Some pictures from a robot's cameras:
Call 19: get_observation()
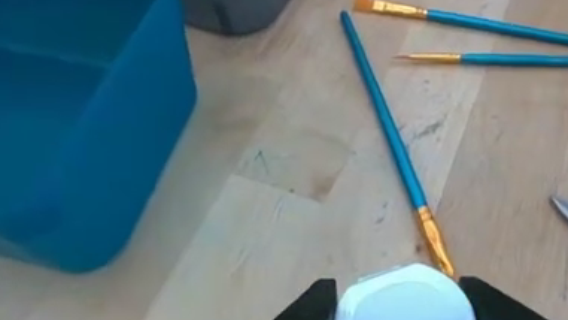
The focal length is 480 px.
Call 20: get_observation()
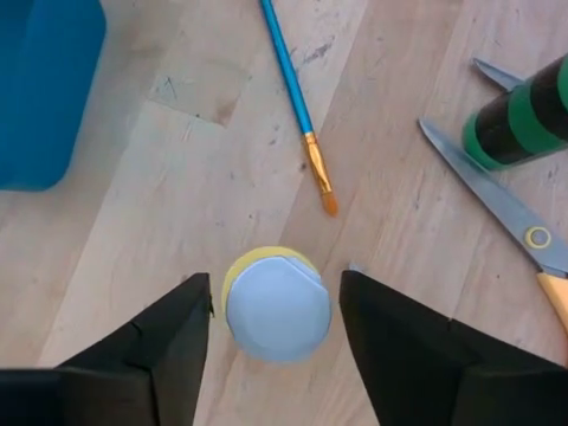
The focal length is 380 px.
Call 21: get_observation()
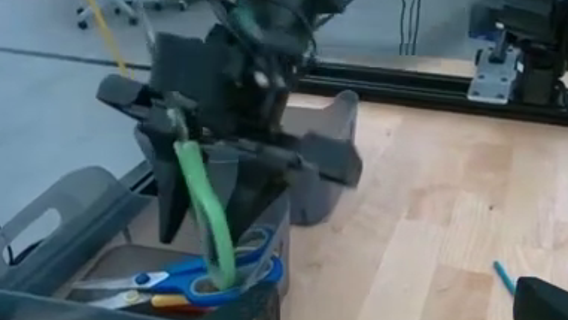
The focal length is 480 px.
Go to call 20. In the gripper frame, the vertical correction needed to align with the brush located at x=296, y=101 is 4.4 cm up.
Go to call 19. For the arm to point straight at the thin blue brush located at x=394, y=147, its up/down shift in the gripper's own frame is 0.7 cm up.
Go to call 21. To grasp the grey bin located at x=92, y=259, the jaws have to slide left.
